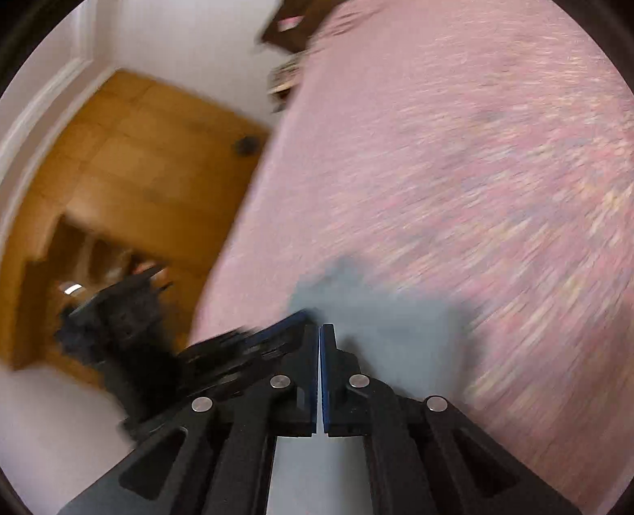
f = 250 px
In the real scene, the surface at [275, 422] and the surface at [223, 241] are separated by 215 cm, point to point.
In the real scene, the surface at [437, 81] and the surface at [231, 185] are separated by 219 cm, point to point.
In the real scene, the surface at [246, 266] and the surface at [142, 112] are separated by 242 cm, point to point.
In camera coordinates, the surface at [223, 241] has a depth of 206 cm.
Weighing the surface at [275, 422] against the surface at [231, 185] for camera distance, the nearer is the surface at [275, 422].
